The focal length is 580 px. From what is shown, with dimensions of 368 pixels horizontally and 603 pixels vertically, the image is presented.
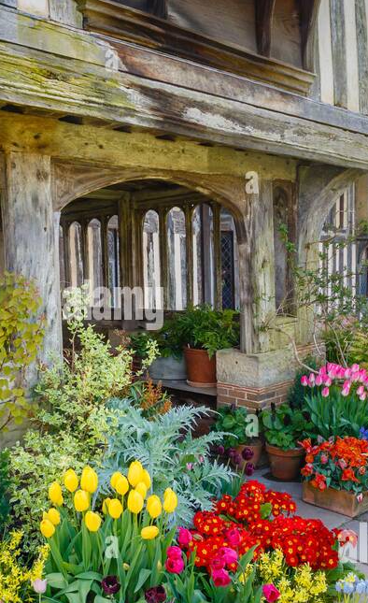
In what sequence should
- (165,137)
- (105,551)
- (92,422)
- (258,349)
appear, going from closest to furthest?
(105,551), (92,422), (165,137), (258,349)

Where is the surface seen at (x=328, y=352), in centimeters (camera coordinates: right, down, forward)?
(154, 58, 649)

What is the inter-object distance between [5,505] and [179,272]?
9.29m

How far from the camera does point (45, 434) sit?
12.3 ft

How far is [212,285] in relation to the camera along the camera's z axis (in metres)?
8.81

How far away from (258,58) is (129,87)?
154 centimetres

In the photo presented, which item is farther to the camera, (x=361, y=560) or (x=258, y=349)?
(x=258, y=349)

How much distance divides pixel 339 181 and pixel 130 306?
3.28m

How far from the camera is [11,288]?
3645mm

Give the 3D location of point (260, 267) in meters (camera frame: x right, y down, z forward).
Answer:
(0.74, -0.32, 6.01)

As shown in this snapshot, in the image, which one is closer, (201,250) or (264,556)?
(264,556)

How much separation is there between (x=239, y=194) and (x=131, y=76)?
215 centimetres

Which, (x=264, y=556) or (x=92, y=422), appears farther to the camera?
(x=92, y=422)

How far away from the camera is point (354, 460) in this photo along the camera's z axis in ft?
15.9

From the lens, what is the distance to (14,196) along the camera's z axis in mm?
3859

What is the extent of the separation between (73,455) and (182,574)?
3.75 ft

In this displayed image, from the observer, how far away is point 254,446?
572 cm

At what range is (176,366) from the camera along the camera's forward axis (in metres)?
6.75

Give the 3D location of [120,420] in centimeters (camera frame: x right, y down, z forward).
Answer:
(-46, 86, 410)

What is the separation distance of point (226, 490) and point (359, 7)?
501 centimetres

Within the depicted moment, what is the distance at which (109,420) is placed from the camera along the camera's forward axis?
3748 millimetres

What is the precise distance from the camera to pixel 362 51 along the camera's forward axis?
252 inches

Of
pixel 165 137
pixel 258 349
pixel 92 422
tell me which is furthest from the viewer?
pixel 258 349
